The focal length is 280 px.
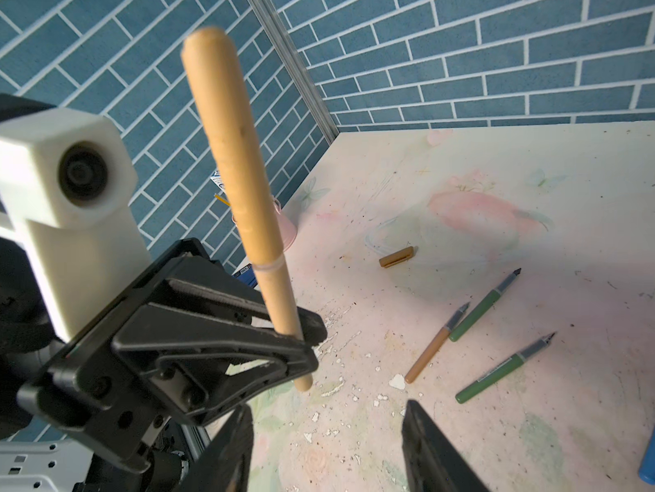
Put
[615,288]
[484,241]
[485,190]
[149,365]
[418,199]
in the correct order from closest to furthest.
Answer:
[149,365], [615,288], [484,241], [485,190], [418,199]

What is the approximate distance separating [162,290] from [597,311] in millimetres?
407

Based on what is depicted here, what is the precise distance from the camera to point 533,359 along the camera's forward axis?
303 millimetres

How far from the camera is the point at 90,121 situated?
0.090 metres

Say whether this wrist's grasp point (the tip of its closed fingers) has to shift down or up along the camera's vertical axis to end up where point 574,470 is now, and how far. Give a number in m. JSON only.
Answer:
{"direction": "down", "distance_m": 0.132}

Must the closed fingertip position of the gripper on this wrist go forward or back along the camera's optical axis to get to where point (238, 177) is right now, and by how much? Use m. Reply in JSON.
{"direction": "back", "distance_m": 0.020}

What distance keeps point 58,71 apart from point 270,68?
1.332 feet

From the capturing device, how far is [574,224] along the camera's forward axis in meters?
0.362

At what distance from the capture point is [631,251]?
1.042 ft

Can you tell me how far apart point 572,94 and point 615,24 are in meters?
0.087

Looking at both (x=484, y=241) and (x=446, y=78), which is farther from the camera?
(x=446, y=78)

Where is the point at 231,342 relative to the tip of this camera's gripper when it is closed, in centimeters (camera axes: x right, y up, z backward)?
(-3.7, 1.7, -1.6)

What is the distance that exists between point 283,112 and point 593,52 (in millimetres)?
590

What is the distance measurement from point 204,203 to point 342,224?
1.087 feet

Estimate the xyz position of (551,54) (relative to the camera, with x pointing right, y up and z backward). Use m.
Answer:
(0.316, 0.253, -0.409)

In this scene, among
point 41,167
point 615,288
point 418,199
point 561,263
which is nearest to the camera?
point 41,167

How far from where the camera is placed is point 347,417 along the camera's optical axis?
358 mm

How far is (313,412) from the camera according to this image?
0.383 metres

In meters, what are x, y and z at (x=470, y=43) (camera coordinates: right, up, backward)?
(0.227, 0.301, -0.458)

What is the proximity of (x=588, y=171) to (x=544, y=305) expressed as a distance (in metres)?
0.203

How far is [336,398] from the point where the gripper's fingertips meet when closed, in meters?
0.320

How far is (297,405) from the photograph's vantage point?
1.317ft

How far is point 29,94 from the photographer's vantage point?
42.8cm

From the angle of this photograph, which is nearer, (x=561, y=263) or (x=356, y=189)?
(x=561, y=263)

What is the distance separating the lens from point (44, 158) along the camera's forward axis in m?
0.078

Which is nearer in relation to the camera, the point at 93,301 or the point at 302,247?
the point at 93,301

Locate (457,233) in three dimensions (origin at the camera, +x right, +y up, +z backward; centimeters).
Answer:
(20.1, 1.7, -43.7)
